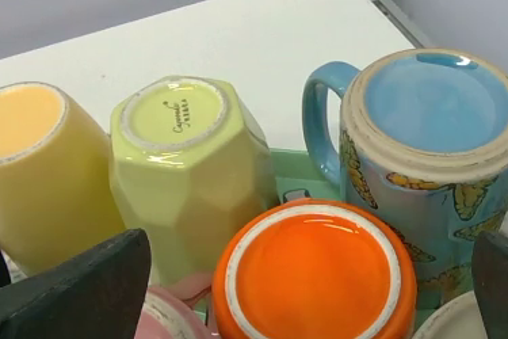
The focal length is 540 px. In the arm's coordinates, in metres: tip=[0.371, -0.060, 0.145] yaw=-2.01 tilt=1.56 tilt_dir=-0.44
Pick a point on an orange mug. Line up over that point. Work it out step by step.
Orange mug: at (314, 294)
Spot straight below the gripper: (323, 331)
Gap right in the picture ≈ -0.004 m
Gap up in the picture ≈ 0.015 m
Picture right, in the arm's axes = (cos(yaw), sin(yaw)) = (cos(-2.01), sin(-2.01)) = (-0.425, -0.905)
Picture up, in the arm's axes = (-sin(yaw), cos(yaw)) = (0.905, -0.425)
Move = gap right × picture right + gap up × picture up = -0.004 × (-0.425, -0.905) + 0.015 × (0.905, -0.425) = (0.015, -0.003) m
New position = tip + move = (0.371, -0.060) + (0.015, -0.003) = (0.386, -0.063) m
Distance to move = √(0.015² + (-0.003)²) = 0.015 m
Lined up before the move (within 0.02 m)? 0.015 < 0.02, so yes
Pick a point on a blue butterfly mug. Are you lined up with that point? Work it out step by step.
Blue butterfly mug: at (434, 118)
Spot straight below the gripper: (323, 331)
Gap right in the picture ≈ 0.048 m
Gap up in the picture ≈ 0.079 m
Picture right, in the arm's axes = (cos(yaw), sin(yaw)) = (cos(-2.01), sin(-2.01)) = (-0.425, -0.905)
Picture up, in the arm's axes = (-sin(yaw), cos(yaw)) = (0.905, -0.425)
Move = gap right × picture right + gap up × picture up = 0.048 × (-0.425, -0.905) + 0.079 × (0.905, -0.425) = (0.051, -0.077) m
New position = tip + move = (0.371, -0.060) + (0.051, -0.077) = (0.422, -0.137) m
Distance to move = √(0.051² + (-0.077)²) = 0.092 m
Lined up (within 0.02 m)? 0.092 ≥ 0.02, so no
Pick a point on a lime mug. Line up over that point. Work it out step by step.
Lime mug: at (183, 145)
Spot straight below the gripper: (323, 331)
Gap right in the picture ≈ -0.059 m
Gap up in the picture ≈ 0.076 m
Picture right, in the arm's axes = (cos(yaw), sin(yaw)) = (cos(-2.01), sin(-2.01)) = (-0.425, -0.905)
Picture up, in the arm's axes = (-sin(yaw), cos(yaw)) = (0.905, -0.425)
Move = gap right × picture right + gap up × picture up = -0.059 × (-0.425, -0.905) + 0.076 × (0.905, -0.425) = (0.094, 0.021) m
New position = tip + move = (0.371, -0.060) + (0.094, 0.021) = (0.465, -0.039) m
Distance to move = √(0.094² + 0.021²) = 0.096 m
Lined up before the move (within 0.02 m)? 0.096 ≥ 0.02, so no
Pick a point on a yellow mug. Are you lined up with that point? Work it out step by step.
Yellow mug: at (20, 159)
Spot straight below the gripper: (323, 331)
Gap right in the picture ≈ -0.140 m
Gap up in the picture ≈ 0.081 m
Picture right, in the arm's axes = (cos(yaw), sin(yaw)) = (cos(-2.01), sin(-2.01)) = (-0.425, -0.905)
Picture up, in the arm's axes = (-sin(yaw), cos(yaw)) = (0.905, -0.425)
Move = gap right × picture right + gap up × picture up = -0.140 × (-0.425, -0.905) + 0.081 × (0.905, -0.425) = (0.133, 0.092) m
New position = tip + move = (0.371, -0.060) + (0.133, 0.092) = (0.504, 0.032) m
Distance to move = √(0.133² + 0.092²) = 0.162 m
Lined up (within 0.02 m)? 0.162 ≥ 0.02, so no
